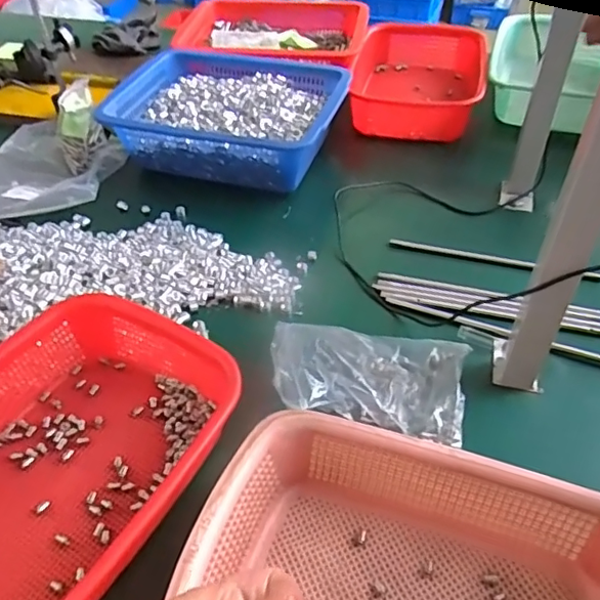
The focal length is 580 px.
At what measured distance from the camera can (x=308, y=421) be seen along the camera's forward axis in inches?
17.10

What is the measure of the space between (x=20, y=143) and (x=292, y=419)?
2.248 ft

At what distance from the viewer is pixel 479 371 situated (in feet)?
1.867

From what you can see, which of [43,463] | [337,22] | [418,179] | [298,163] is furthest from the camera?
[337,22]

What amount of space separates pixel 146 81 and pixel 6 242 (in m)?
0.324

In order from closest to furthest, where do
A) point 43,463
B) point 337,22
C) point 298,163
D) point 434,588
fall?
point 434,588
point 43,463
point 298,163
point 337,22

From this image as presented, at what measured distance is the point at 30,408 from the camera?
1.749 ft

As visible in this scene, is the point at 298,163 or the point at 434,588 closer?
the point at 434,588

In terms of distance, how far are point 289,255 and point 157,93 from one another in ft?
1.254

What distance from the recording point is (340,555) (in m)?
0.439

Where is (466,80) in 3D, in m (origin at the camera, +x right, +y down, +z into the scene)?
(0.291, -0.384, 1.007)

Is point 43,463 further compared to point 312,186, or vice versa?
point 312,186

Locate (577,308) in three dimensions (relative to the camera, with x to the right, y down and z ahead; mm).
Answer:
(301, 9, 623)

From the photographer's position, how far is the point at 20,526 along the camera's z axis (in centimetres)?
45.5

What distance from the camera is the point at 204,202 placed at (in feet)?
2.589

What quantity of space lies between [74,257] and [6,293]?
8.6 cm

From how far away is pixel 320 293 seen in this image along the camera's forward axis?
2.132 feet

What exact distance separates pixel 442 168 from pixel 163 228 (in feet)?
1.364

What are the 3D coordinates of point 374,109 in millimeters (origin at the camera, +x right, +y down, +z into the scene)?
(113, -292, 880)

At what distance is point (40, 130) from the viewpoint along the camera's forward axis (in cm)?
89.7

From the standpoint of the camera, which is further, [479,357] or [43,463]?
[479,357]

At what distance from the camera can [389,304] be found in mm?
636

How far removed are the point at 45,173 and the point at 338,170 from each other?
17.25 inches
